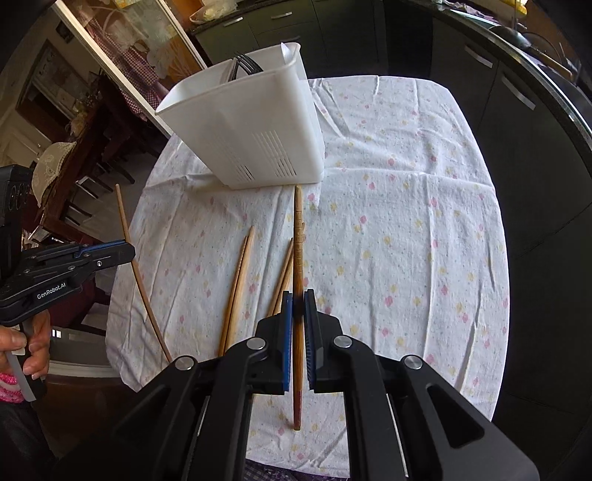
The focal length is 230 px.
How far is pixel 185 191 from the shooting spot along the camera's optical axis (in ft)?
1.118

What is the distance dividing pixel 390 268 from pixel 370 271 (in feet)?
0.070

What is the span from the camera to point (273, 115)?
0.172 meters

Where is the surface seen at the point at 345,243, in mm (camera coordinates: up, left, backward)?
(1, -54, -238)

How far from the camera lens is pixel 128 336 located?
0.906 ft

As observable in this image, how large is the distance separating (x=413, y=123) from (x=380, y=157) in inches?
3.87

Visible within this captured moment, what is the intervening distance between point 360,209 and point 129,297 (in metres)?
0.376

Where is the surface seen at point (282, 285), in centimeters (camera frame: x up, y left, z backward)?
(-4.3, 1.3, -23.7)

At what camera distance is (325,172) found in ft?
0.911

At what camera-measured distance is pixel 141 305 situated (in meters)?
0.287

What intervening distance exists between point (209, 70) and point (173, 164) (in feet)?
0.857

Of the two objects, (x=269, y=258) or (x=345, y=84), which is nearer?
(x=269, y=258)

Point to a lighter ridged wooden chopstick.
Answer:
[298,222]

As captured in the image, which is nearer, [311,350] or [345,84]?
[311,350]

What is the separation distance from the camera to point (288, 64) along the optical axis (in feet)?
0.415

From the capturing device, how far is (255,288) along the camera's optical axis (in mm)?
248

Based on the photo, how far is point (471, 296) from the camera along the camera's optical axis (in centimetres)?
17.8

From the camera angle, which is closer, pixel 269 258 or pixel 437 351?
pixel 437 351
